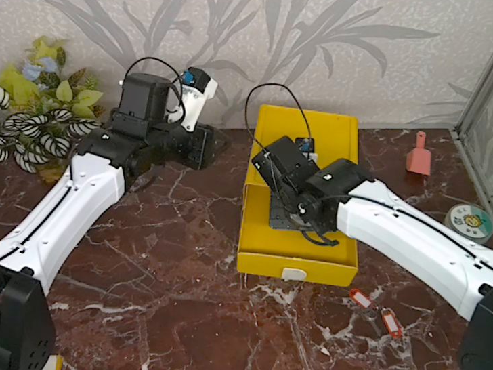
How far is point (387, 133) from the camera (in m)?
1.23
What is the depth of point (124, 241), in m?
1.03
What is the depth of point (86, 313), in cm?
92.7
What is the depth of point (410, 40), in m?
1.09
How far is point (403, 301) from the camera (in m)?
0.94
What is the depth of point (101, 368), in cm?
86.3
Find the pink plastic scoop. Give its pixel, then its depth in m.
(418, 160), 1.156 m
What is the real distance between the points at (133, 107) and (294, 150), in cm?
22.5
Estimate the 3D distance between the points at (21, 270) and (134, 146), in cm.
20.9
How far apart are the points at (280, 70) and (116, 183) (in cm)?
66.6
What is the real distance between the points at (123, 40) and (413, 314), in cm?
80.6
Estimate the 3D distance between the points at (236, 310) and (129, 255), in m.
0.24
